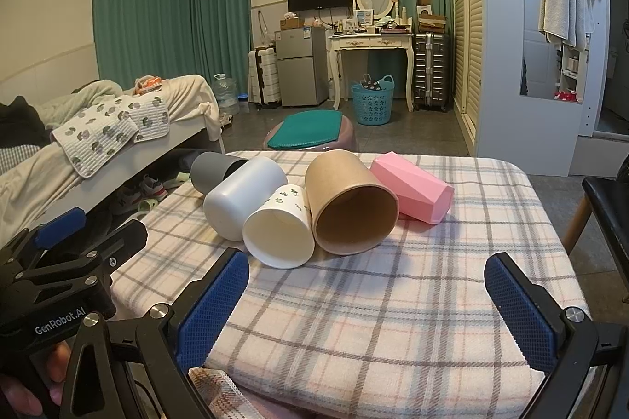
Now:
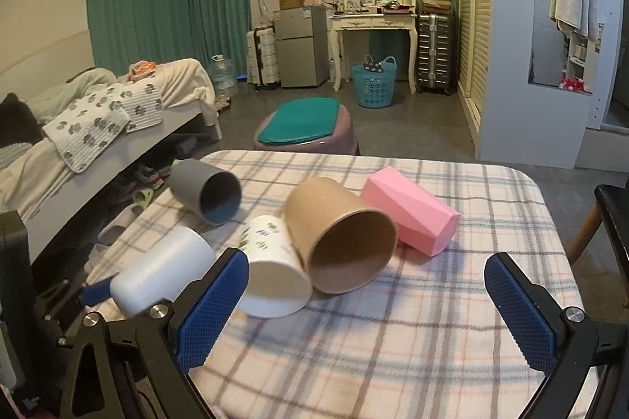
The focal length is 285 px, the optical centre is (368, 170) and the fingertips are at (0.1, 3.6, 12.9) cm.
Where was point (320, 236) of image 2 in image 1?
[327, 203]
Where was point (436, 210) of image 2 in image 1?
[433, 183]
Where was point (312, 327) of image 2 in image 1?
[327, 282]
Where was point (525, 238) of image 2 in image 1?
[514, 212]
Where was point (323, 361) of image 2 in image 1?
[338, 310]
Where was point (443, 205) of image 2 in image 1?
[438, 179]
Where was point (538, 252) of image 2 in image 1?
[526, 223]
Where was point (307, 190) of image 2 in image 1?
[320, 164]
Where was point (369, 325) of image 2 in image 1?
[379, 279]
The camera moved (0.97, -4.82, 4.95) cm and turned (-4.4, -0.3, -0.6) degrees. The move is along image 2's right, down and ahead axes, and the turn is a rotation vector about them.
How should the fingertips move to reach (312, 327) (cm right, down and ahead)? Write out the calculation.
Same point in image 1: (327, 282)
Lens distortion: too large to triangulate
Depth: about 21.6 cm
Right of the camera: about -4.9 cm
Down from the camera: about 13.6 cm
From the fingertips = (right, down, depth) - fingertips = (-4.9, 13.6, 21.6) - (0.1, 3.6, 12.9) = (-5.0, 10.0, 8.7) cm
Between the fingers? no
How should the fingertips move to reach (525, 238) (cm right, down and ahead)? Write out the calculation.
Same point in image 1: (514, 212)
Lens distortion: too large to triangulate
Depth: about 28.7 cm
Right of the camera: about 18.2 cm
Down from the camera: about 7.9 cm
From the fingertips = (right, down, depth) - fingertips = (18.2, 7.9, 28.7) - (0.1, 3.6, 12.9) = (18.1, 4.3, 15.8) cm
Between the fingers? no
